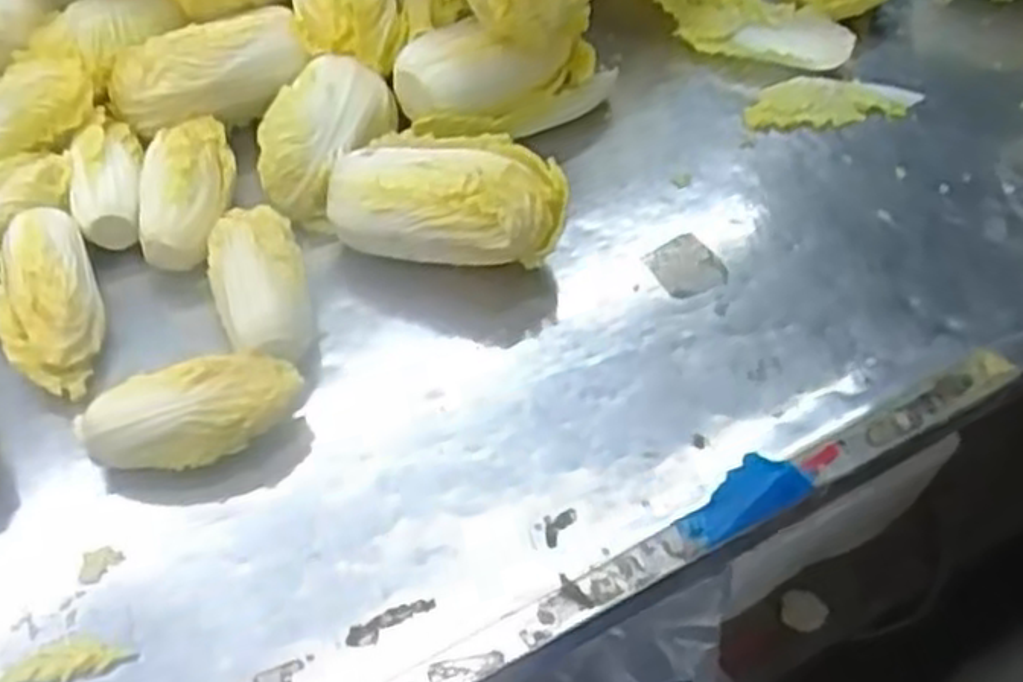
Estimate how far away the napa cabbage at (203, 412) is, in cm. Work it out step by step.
Edges: (84, 448), (305, 381)
Real size ≈ 12.6 cm
Apparent size = √((305 - 84)² + (448 - 381)²) = 231 px
Focal length ≈ 1020 px
Distance from the camera = focal length × real size / apparent size = 1020 × 12.6 / 231 = 55.6 cm
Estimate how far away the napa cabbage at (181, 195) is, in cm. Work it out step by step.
Edges: (187, 120), (187, 272)
Real size ≈ 9.7 cm
Apparent size = 272 - 120 = 152 px
Distance from the camera = focal length × real size / apparent size = 1020 × 9.7 / 152 = 65.1 cm
